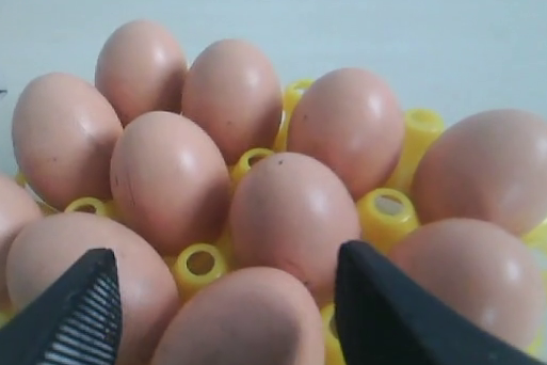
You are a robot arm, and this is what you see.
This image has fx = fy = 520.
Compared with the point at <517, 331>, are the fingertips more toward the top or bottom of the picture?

top

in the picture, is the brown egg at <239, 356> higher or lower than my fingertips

lower

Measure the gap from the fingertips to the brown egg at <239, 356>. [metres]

0.020 m

